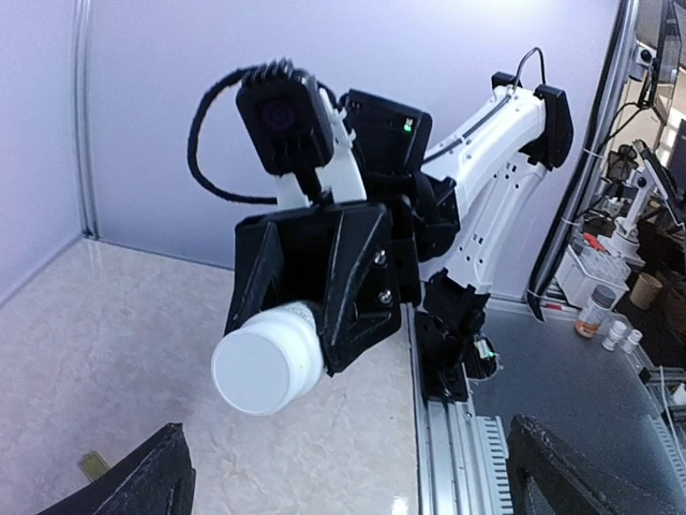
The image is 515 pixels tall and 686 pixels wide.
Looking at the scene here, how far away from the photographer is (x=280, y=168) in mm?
180

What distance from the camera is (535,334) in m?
0.673

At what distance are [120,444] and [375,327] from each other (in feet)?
1.245

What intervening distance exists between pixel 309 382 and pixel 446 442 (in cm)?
40.7

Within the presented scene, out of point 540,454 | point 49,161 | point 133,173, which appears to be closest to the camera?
point 540,454

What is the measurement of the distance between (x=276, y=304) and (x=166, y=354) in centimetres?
40.4

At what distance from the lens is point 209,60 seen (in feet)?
1.932

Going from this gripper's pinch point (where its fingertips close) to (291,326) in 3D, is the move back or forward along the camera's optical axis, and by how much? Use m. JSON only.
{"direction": "forward", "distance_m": 0.027}

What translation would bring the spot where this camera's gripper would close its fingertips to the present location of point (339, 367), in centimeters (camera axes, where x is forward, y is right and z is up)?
(3.9, -0.3, 1.1)

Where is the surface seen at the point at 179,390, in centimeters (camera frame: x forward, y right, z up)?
(44.5, -21.5, -17.2)

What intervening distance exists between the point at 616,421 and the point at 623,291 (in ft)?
1.120

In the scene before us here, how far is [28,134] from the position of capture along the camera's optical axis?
1.642 ft

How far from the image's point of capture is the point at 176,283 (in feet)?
2.084

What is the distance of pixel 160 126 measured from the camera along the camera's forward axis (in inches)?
25.73

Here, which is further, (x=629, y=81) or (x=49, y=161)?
(x=49, y=161)

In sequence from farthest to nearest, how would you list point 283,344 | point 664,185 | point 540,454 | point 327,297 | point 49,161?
point 49,161
point 664,185
point 327,297
point 283,344
point 540,454

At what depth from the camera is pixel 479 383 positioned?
0.543 metres

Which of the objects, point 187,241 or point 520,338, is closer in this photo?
point 520,338

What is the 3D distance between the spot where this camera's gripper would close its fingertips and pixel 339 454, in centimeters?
36.6

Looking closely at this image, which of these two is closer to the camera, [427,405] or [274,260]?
[274,260]

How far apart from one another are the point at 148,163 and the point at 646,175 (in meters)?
1.090

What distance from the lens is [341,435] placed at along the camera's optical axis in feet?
1.435

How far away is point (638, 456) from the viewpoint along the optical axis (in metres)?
0.420

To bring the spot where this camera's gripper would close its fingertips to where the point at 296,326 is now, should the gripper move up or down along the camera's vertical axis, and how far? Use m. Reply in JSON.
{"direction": "up", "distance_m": 0.028}

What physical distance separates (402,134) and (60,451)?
1.608ft

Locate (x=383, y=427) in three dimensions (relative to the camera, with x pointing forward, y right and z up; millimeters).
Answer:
(456, 51, -219)

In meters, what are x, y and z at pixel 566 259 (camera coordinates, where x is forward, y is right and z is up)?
(0.812, 0.539, -0.002)
